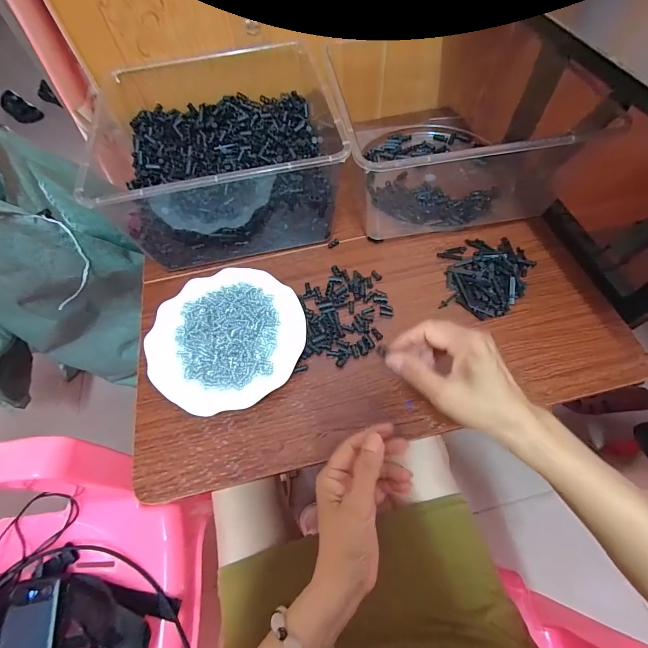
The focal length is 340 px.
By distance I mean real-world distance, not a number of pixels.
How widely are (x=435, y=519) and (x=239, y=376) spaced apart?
0.942 feet

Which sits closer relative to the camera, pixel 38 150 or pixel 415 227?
pixel 415 227

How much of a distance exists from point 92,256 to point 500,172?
61.1 centimetres

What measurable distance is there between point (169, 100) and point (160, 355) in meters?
0.41

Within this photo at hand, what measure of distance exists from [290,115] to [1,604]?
0.80m

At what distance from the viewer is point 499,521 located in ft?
2.47

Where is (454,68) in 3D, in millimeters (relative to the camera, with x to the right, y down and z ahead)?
(220, -429, 565)

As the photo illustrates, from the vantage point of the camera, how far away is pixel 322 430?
1.186 ft

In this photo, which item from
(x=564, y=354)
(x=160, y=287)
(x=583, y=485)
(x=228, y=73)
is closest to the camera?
(x=583, y=485)

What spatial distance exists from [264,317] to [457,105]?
1.702 ft

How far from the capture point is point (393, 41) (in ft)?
1.74

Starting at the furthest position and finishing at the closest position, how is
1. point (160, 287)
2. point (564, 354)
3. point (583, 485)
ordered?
1. point (160, 287)
2. point (564, 354)
3. point (583, 485)

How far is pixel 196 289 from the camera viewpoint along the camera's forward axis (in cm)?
43.4

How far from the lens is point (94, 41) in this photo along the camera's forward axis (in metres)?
0.44

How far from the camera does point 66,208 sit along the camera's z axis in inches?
20.73

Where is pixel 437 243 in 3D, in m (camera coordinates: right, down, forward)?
(0.159, -0.113, 0.471)

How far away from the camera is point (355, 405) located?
37.8cm

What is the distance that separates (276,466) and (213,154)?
1.424ft

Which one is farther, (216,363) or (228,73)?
(228,73)

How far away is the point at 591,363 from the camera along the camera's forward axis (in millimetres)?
376

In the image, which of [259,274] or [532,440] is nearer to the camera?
[532,440]

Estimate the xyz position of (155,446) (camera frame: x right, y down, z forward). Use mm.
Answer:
(-182, 132, 363)

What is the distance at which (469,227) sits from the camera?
0.48 m
